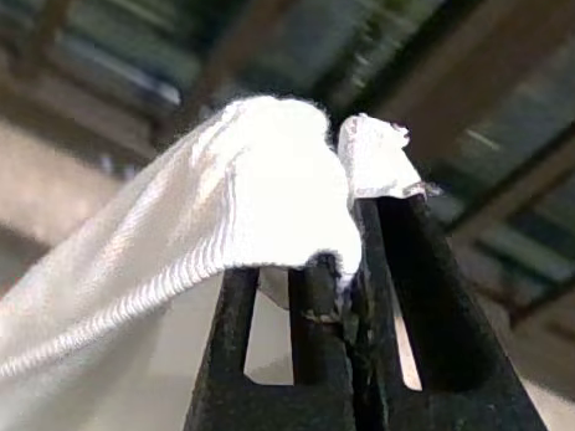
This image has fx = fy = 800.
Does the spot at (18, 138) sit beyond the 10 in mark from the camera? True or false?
True.

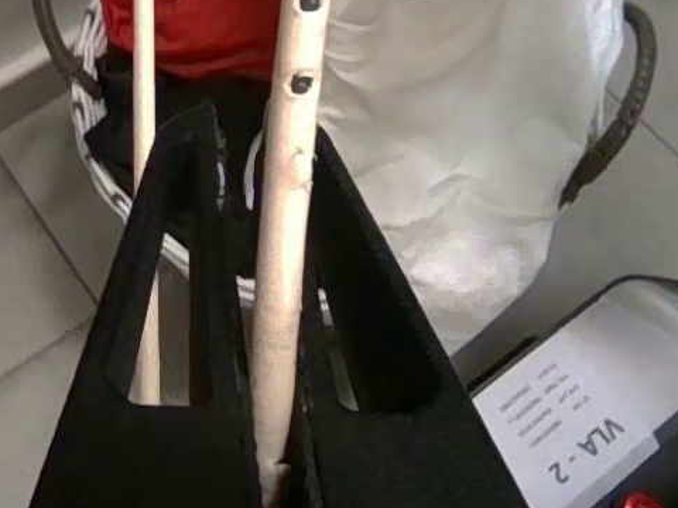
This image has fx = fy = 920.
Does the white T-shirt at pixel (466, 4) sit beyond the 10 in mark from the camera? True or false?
True.

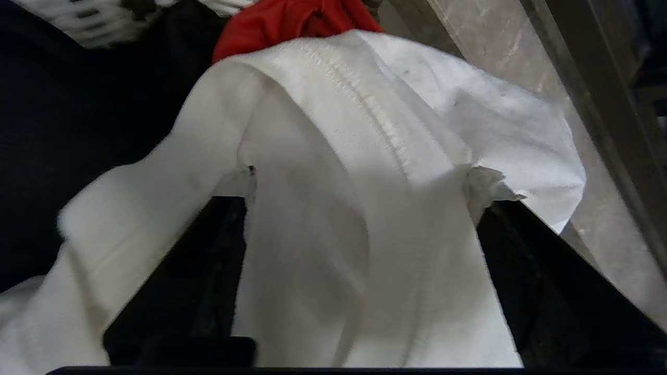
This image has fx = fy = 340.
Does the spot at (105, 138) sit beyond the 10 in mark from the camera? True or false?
False.

